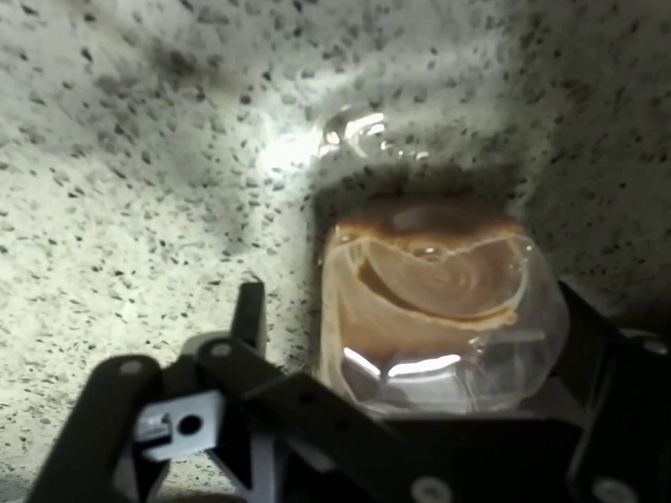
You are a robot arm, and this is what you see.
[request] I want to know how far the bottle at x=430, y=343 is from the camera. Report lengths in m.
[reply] Around 0.125 m.
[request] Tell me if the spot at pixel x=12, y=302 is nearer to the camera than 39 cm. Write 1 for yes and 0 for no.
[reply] 1
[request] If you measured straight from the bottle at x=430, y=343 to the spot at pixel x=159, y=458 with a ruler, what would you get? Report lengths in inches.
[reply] About 2.6 in.
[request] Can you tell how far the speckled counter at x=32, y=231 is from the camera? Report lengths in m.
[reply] The speckled counter at x=32, y=231 sits about 0.150 m away.
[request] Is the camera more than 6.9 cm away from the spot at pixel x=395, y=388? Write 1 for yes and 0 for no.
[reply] 1
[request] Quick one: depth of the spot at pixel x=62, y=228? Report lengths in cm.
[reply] That's 15.1 cm.
